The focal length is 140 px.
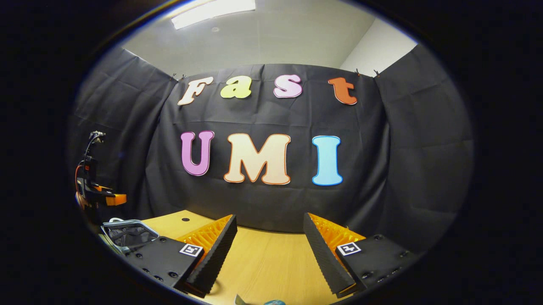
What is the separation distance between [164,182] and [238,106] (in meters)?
0.861

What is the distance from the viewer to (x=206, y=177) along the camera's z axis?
2.492 ft

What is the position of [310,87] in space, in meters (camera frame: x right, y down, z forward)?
(0.277, -0.554, 0.819)

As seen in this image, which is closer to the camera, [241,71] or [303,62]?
[241,71]

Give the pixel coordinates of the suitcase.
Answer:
[129,233]

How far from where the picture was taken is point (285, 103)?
815mm

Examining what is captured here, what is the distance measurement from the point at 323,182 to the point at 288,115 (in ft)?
1.621

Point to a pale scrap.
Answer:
(239, 300)

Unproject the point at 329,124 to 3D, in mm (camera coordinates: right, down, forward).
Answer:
(354, -221, 760)

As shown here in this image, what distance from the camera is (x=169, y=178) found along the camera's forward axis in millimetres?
789

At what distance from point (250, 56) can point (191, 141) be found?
2.433 m

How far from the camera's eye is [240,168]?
0.747m

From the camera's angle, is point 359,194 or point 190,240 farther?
point 359,194

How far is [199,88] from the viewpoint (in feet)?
2.995

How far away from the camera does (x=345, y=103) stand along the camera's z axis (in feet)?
2.521

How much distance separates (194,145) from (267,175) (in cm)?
53.7

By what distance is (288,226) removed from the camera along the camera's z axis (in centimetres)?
68.6

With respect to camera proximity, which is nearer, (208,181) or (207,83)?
(208,181)

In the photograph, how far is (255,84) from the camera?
853mm
